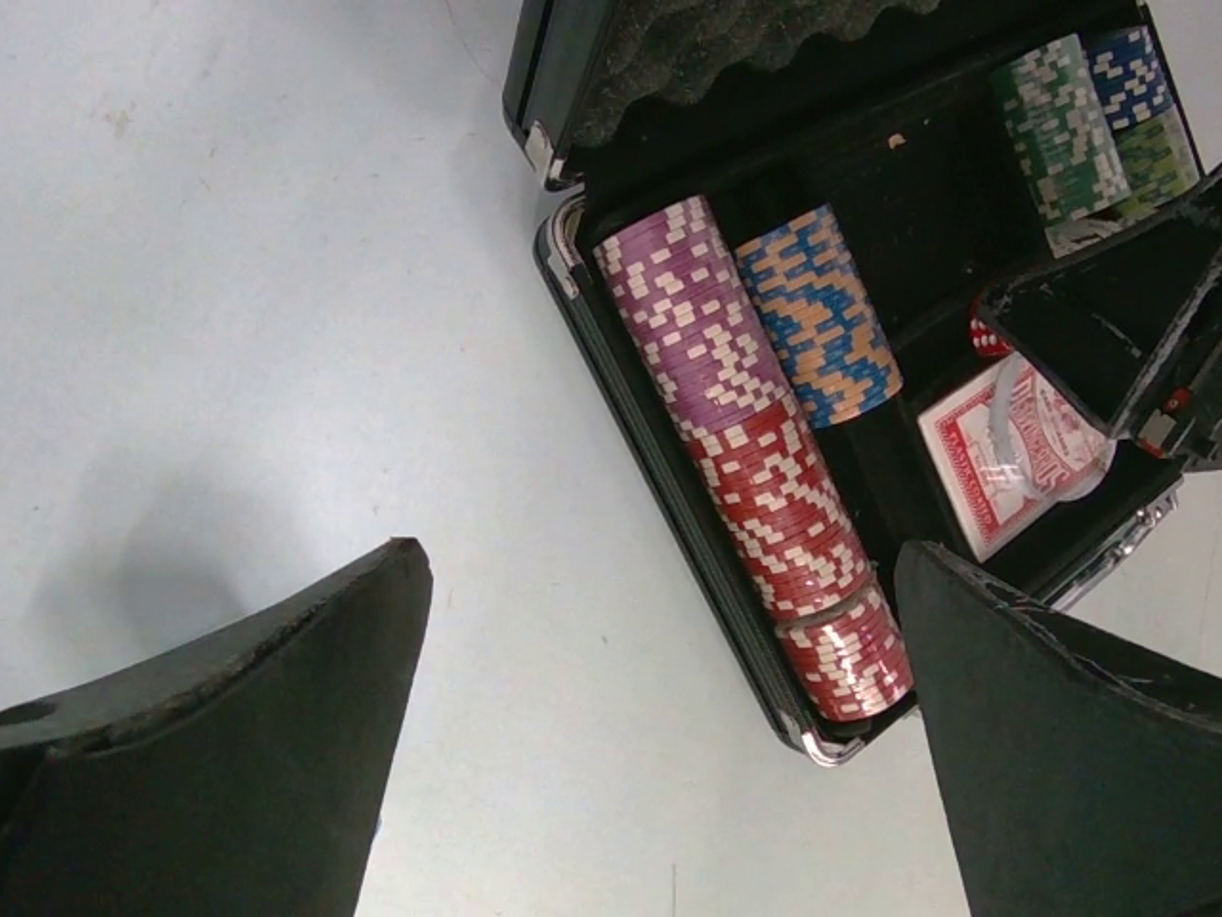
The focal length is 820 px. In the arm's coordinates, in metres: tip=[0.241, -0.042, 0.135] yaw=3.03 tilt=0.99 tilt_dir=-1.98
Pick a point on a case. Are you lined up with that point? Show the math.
Case: pixel (821, 106)
Spot straight below the gripper: (496, 530)
Offset right in the picture ≈ 0.099 m
Offset up in the picture ≈ 0.141 m
Picture right, in the arm's axes = (cos(yaw), sin(yaw)) = (cos(3.03), sin(3.03)) = (-0.994, 0.111)
Picture up, in the arm's axes = (-sin(yaw), cos(yaw)) = (-0.111, -0.994)
Move = offset right × picture right + offset up × picture up = 0.099 × (-0.994, 0.111) + 0.141 × (-0.111, -0.994) = (-0.114, -0.129) m
Target = tip + move = (0.241, -0.042) + (-0.114, -0.129) = (0.127, -0.171) m
Length of the move = √((-0.114)² + (-0.129)²) = 0.172 m
Lined up (within 0.02 m)? 0.172 ≥ 0.02, so no
